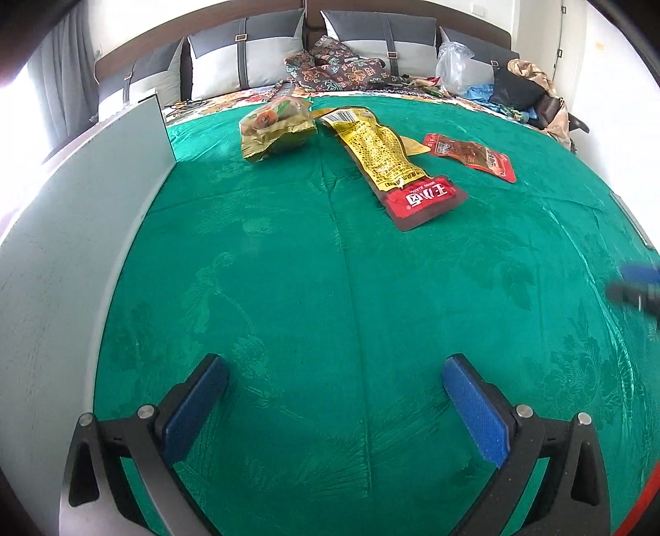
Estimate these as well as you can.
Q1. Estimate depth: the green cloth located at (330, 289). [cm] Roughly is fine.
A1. 14 centimetres

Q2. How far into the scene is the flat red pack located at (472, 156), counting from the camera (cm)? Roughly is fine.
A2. 24 centimetres

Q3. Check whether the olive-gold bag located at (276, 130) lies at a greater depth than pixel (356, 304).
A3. Yes

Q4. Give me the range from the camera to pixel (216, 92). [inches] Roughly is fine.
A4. 32 inches

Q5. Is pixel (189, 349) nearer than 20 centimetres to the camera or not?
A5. Yes

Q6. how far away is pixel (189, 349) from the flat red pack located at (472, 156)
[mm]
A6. 327 millimetres

